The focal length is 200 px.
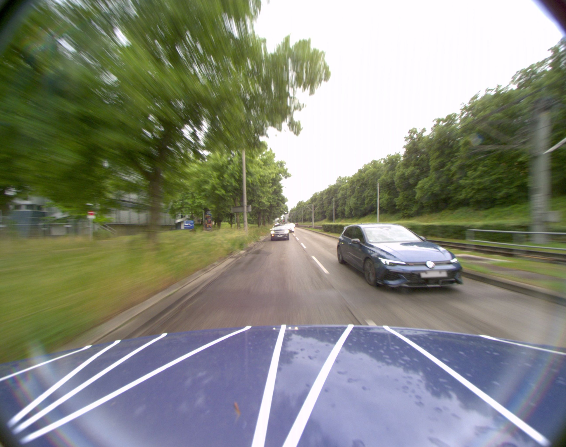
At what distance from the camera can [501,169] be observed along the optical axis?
25700 millimetres

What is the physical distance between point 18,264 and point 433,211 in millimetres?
45335

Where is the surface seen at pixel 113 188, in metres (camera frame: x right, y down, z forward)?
(-7.11, -1.53, 8.26)

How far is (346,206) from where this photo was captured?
67.6 m

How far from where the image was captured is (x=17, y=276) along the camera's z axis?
3558 mm

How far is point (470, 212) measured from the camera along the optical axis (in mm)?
28615

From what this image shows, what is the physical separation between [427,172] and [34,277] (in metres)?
55.7

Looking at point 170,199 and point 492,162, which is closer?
point 170,199

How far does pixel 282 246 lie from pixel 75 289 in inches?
461

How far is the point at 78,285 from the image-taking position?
284 centimetres

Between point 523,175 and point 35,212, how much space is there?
57437 mm

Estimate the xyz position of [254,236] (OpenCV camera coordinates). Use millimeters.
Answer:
(-2434, 944, 16639)

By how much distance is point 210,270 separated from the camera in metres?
6.33

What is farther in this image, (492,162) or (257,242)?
(492,162)

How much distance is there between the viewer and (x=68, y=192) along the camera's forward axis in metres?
5.15

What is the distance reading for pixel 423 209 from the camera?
127 ft

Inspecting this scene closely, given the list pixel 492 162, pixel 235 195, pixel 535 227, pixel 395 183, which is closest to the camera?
pixel 535 227

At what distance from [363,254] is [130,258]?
6.38 metres

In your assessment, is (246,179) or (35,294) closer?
(35,294)

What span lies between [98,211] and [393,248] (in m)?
10.2

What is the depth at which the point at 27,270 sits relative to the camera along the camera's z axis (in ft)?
12.0

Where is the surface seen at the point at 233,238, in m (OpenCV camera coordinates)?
(-2.65, 0.66, 10.35)

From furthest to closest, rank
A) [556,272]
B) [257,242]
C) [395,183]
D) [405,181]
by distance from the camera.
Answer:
1. [395,183]
2. [405,181]
3. [257,242]
4. [556,272]
